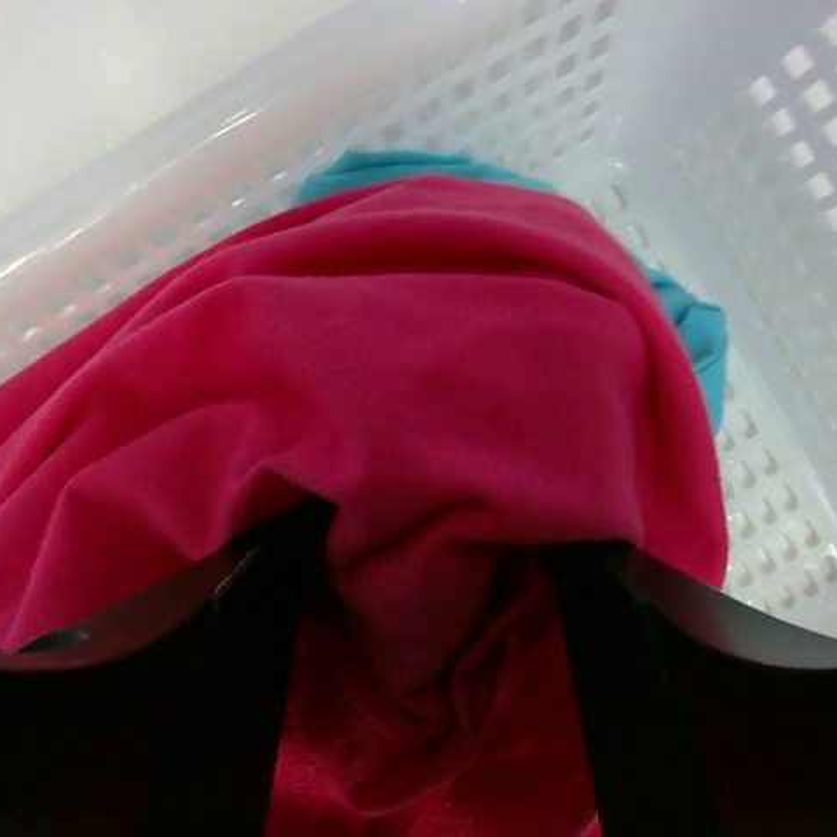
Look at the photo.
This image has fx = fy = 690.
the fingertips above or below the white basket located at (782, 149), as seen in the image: below
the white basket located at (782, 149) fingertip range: 0.151 metres
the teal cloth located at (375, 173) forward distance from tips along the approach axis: 0.073 metres
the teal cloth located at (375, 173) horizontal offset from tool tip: 0.012 metres to the left
